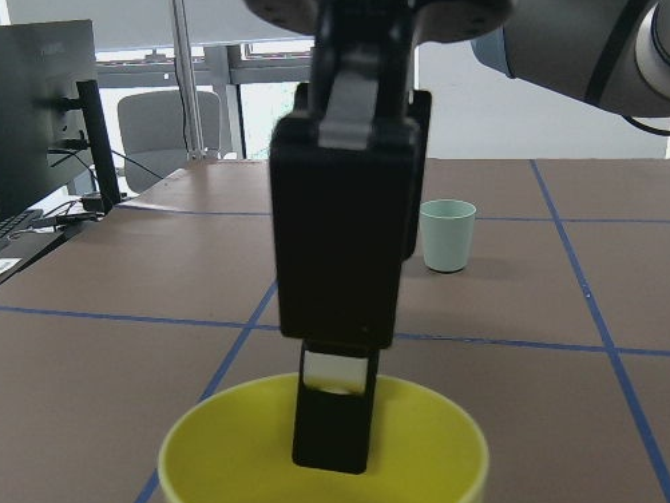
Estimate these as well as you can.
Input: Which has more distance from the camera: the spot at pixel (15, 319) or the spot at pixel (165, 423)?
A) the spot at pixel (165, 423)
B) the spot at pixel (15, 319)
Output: B) the spot at pixel (15, 319)
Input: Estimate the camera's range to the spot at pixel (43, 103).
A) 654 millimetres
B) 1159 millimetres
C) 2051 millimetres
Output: B) 1159 millimetres
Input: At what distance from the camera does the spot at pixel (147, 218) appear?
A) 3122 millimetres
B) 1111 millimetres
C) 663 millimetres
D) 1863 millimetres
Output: B) 1111 millimetres
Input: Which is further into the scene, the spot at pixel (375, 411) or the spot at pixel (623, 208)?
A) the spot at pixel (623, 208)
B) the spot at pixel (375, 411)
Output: A) the spot at pixel (623, 208)
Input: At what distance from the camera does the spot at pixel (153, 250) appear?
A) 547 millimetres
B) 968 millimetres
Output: B) 968 millimetres
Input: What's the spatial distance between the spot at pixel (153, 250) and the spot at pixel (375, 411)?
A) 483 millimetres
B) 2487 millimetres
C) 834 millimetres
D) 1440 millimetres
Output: C) 834 millimetres
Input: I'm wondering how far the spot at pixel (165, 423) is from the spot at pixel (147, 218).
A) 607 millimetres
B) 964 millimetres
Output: A) 607 millimetres
